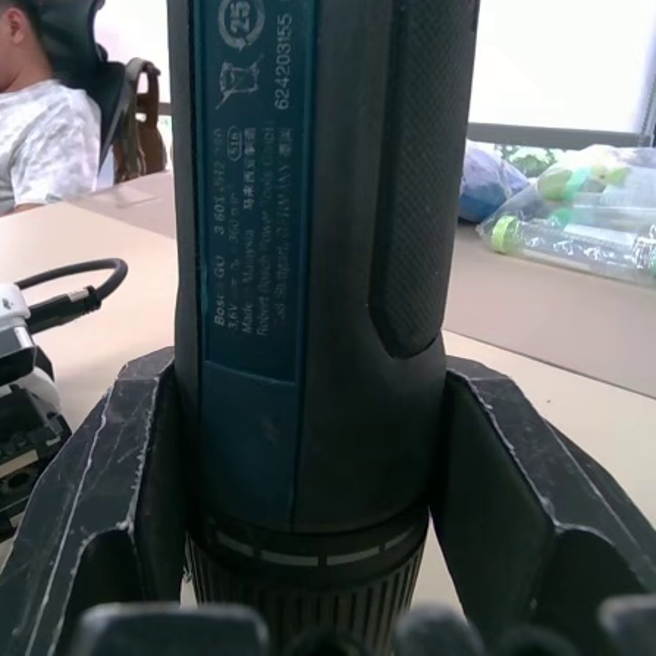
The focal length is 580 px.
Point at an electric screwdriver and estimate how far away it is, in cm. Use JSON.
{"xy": [323, 65], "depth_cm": 5.8}
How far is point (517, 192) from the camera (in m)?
0.59
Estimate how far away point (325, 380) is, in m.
0.07
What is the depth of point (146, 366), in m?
0.08
